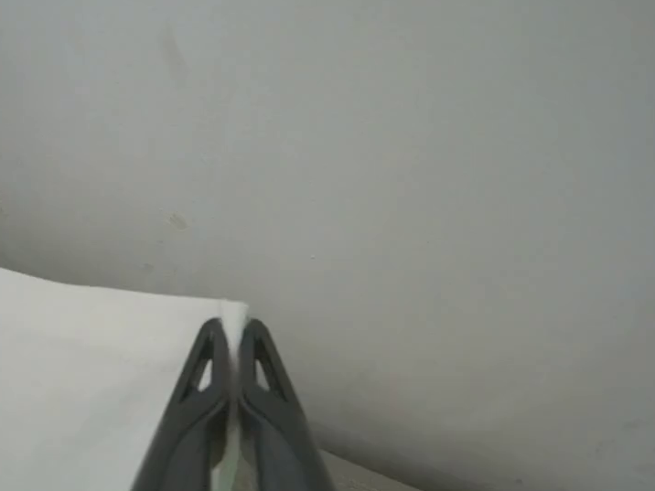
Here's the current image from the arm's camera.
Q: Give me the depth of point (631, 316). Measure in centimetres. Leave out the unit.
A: 20.6
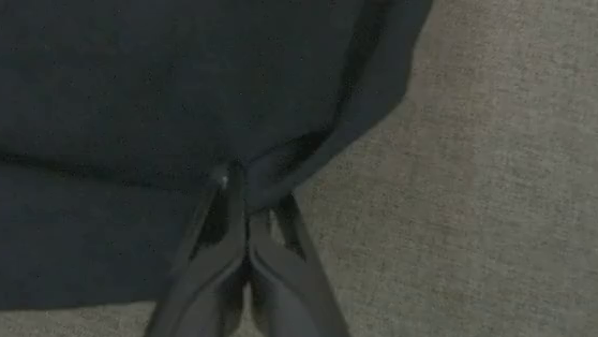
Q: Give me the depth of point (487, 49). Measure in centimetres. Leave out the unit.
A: 19.2
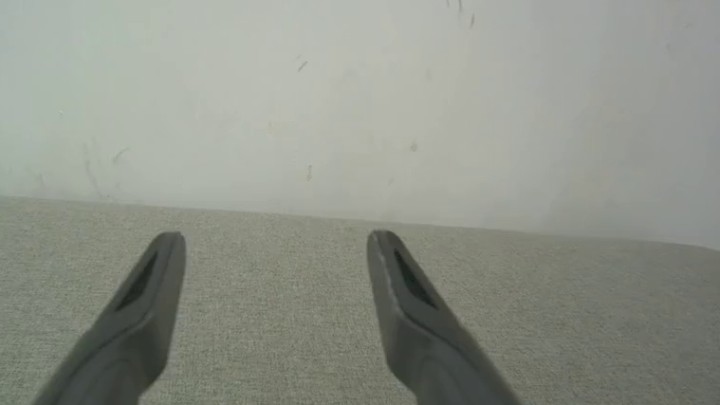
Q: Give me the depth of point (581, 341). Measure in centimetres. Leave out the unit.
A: 34.6
